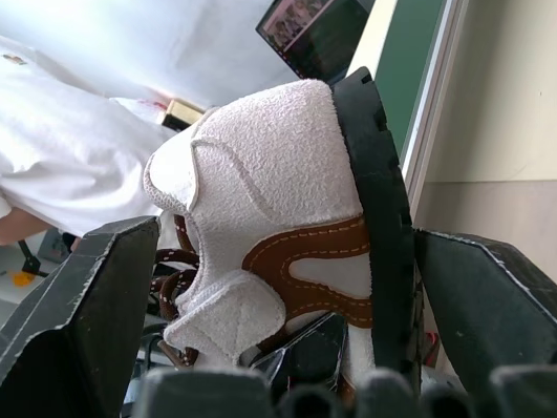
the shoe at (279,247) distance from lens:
0.101 metres
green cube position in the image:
no green cube visible
